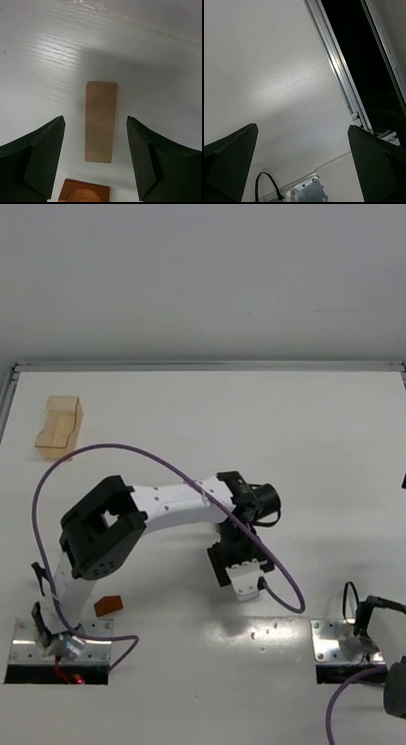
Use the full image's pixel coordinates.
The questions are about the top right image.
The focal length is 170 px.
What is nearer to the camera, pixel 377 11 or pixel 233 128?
pixel 233 128

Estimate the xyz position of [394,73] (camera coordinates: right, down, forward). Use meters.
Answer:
(0.268, -0.081, 0.492)

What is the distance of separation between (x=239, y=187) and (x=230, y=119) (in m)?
0.314

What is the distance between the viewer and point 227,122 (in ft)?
1.273

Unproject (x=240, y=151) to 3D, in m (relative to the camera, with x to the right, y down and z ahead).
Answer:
(-0.042, 0.033, 0.107)

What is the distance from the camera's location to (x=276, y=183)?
0.406 meters

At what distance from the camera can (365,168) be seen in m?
0.106

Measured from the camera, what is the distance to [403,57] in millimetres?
470

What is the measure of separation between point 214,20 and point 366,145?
43.0 cm

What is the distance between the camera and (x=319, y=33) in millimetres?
422

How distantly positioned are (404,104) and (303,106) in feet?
1.022

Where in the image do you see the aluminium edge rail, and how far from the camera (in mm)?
(335,67), 429 mm

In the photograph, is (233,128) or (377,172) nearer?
(377,172)

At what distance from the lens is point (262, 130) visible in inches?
15.77

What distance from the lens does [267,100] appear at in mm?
401

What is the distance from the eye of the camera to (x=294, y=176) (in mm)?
413

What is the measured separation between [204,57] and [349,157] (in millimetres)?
430

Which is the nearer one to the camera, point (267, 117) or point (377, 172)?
point (377, 172)
